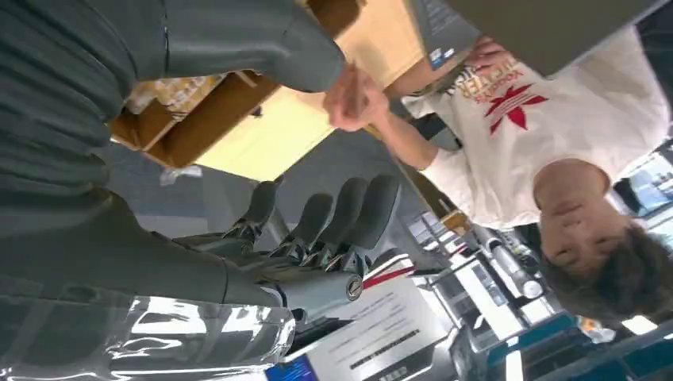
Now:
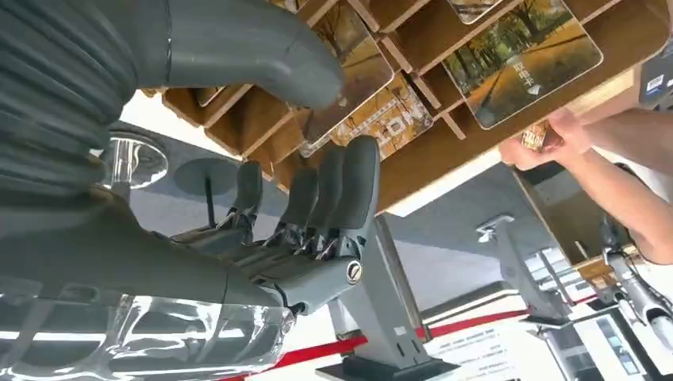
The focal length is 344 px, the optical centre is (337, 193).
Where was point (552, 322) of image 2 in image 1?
[434, 271]
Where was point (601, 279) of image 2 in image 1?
[461, 227]
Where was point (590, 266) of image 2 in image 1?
[451, 218]
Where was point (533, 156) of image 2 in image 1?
[357, 114]
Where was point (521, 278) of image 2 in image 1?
[406, 240]
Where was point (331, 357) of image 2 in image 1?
hidden
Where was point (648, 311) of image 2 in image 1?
[491, 244]
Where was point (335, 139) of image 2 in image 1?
[157, 92]
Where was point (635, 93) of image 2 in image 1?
[427, 63]
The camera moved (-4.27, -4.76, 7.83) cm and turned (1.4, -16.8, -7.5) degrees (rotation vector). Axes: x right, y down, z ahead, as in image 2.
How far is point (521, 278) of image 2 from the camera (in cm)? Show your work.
In image 1: (406, 240)
Lens distortion: small
With the camera's turn undone = (406, 240) rotated by (-1.4, 16.8, 7.5) degrees = (513, 271)
Parallax in x = 513 - 521 = -8 px, too small to triangulate
Depth by eye ≈ 307.2 cm
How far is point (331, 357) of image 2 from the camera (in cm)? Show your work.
In image 1: hidden, so can't triangulate
Depth by eye ≈ 130.7 cm
